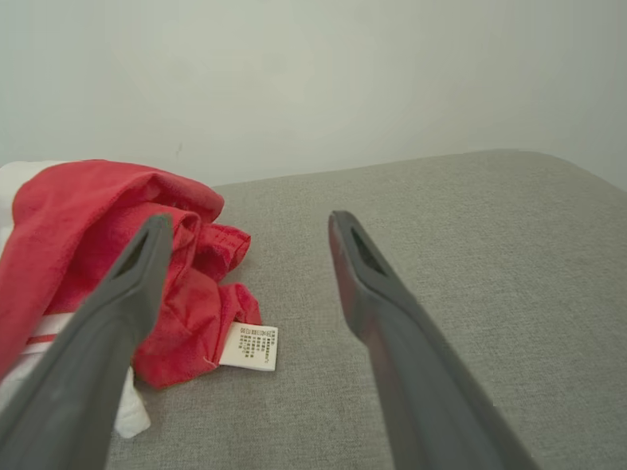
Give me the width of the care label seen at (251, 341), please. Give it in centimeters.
Around 3.0 centimeters across.
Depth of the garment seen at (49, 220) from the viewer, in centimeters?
19.2 centimeters.
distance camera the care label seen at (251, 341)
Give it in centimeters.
23.3 centimeters.
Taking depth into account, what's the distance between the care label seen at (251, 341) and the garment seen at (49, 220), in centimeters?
About 13.0 centimeters, straight-line.
